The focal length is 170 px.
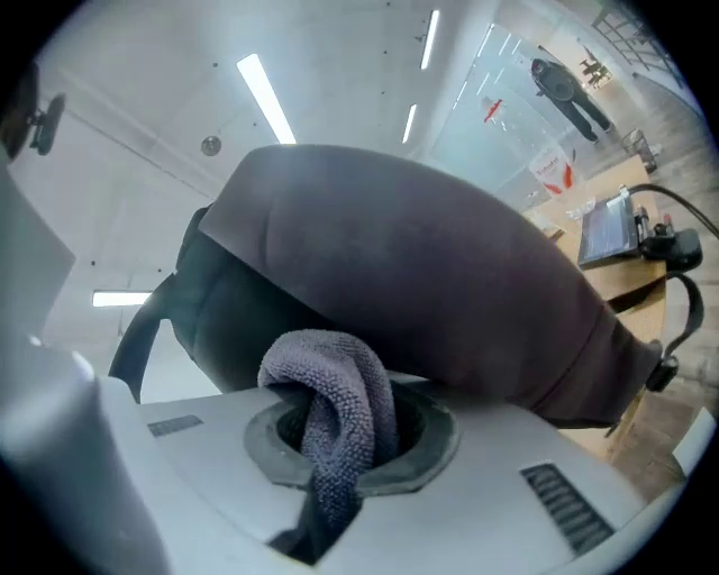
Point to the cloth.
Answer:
(330, 404)

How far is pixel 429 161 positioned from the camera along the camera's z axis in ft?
15.337

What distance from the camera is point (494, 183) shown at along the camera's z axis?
142.13 inches

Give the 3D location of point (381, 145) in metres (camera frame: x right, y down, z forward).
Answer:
(0.756, -4.246, 4.298)

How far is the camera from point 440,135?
3.643 m

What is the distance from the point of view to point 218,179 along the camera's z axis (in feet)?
6.158

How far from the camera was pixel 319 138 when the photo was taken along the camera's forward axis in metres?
2.846

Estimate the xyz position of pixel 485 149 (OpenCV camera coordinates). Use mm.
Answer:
(3324, -3476, 3044)

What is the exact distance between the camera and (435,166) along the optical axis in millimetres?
4730

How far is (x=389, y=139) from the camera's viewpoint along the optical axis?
420.6cm

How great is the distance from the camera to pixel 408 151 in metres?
4.331
